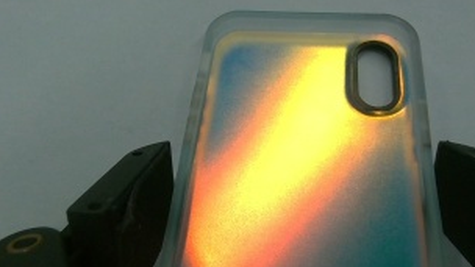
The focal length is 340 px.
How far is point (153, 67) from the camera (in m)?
0.127
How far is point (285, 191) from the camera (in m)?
0.089
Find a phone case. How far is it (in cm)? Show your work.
Position in the image: (303, 197)
Endpoints: (177, 177), (432, 177)
Apparent span = 432 − 177 = 255 px
True span ≈ 6.7 cm
Depth = focal length × true span / apparent span = 340 × 6.7 / 255 = 8.9 cm
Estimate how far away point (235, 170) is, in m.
0.093
